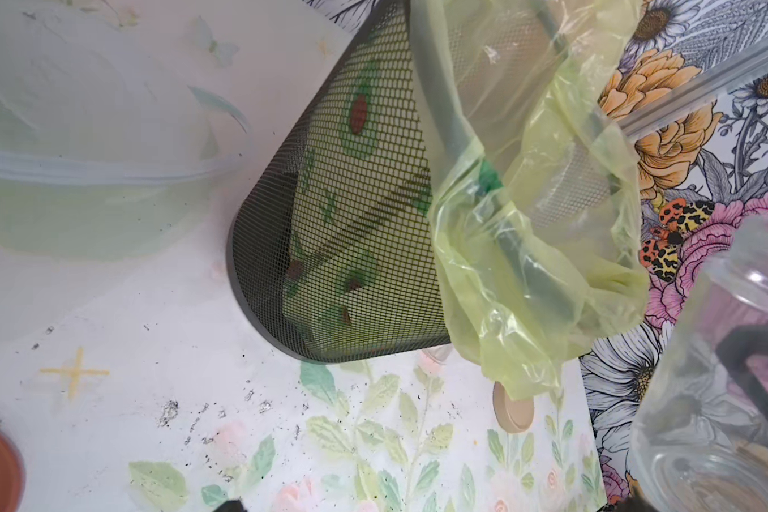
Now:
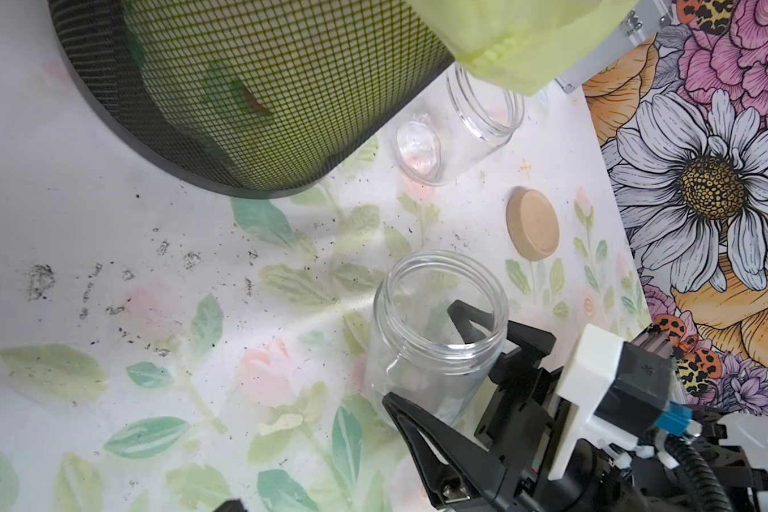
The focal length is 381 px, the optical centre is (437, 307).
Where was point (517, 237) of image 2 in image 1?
[499, 411]
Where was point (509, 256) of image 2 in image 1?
[491, 426]
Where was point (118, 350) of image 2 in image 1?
[200, 472]
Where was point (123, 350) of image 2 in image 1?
[203, 473]
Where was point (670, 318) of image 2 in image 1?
[623, 501]
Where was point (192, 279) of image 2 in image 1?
[261, 422]
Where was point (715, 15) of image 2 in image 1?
[665, 267]
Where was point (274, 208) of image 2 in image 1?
[327, 371]
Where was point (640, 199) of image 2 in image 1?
[604, 387]
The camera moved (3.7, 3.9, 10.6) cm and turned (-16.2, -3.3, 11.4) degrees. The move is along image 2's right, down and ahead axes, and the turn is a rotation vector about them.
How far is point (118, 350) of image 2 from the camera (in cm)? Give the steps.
Match in image 1: (200, 472)
Lens distortion: small, but non-square pixels can throw off triangulation
Depth: about 21.4 cm
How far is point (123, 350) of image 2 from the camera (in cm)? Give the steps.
Match in image 1: (203, 473)
Lens distortion: small, but non-square pixels can throw off triangulation
Depth: about 21.4 cm
